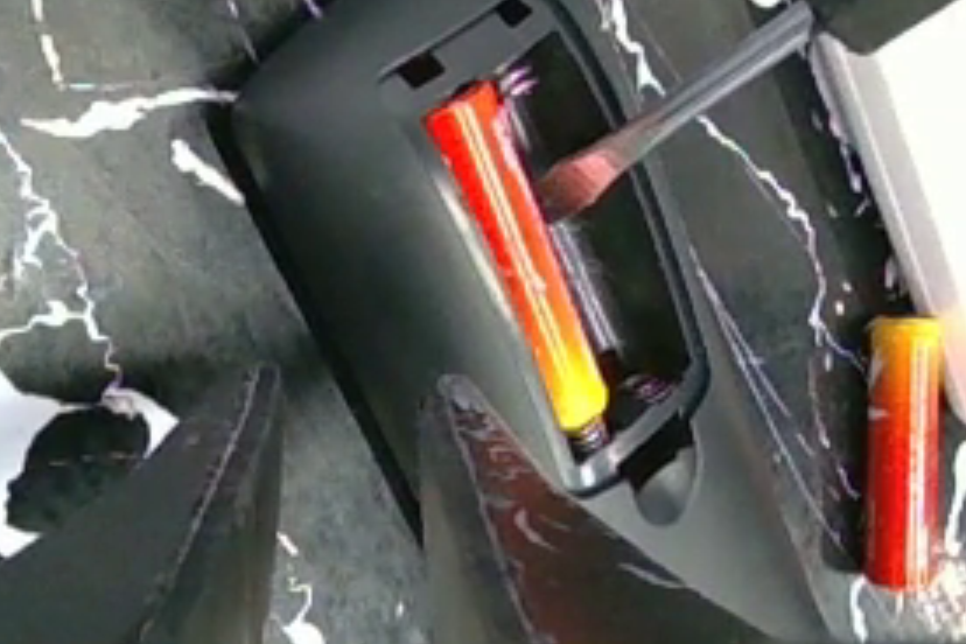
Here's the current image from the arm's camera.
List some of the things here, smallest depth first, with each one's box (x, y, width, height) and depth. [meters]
1. orange battery: [427, 80, 182, 368], 0.152 m
2. orange battery: [864, 318, 81, 274], 0.211 m

